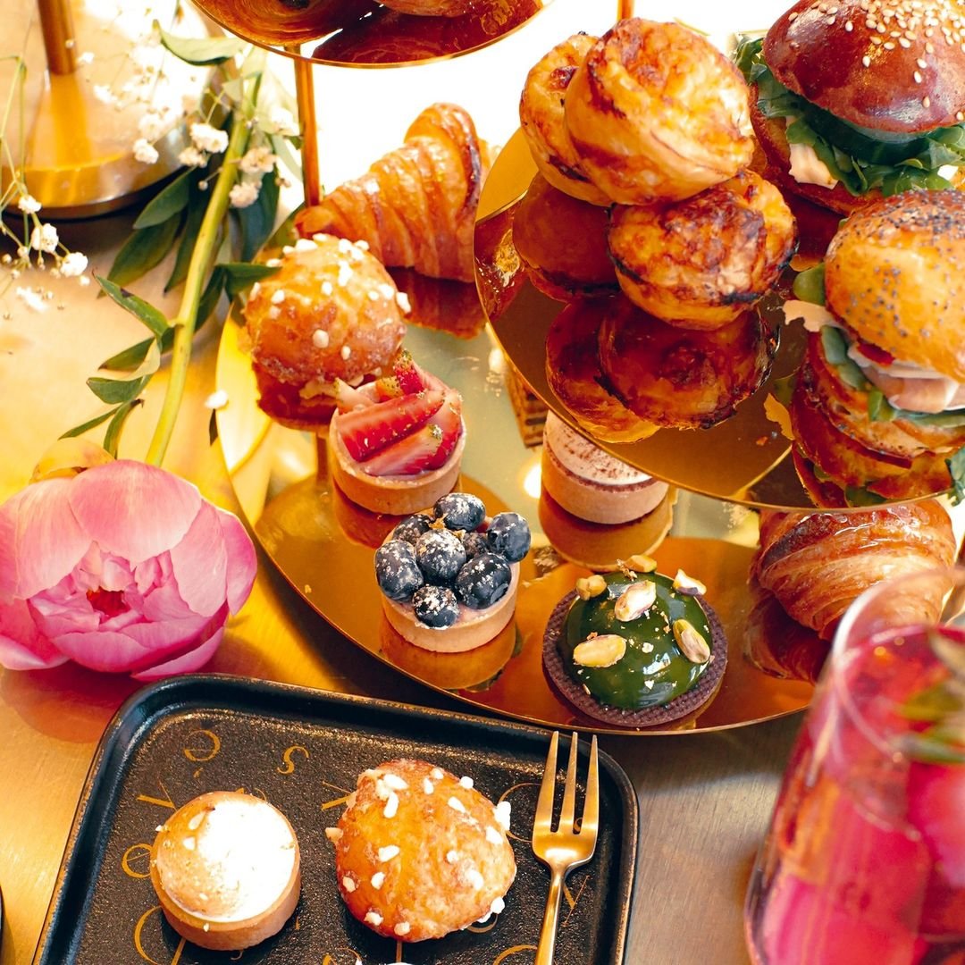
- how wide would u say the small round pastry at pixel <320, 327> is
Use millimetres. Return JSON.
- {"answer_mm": 50}
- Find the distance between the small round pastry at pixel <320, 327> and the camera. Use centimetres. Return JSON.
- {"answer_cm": 63.8}
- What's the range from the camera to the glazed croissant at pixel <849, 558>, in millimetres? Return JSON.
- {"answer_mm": 579}
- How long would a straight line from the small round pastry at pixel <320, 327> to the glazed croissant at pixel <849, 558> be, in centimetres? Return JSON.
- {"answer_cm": 18.4}
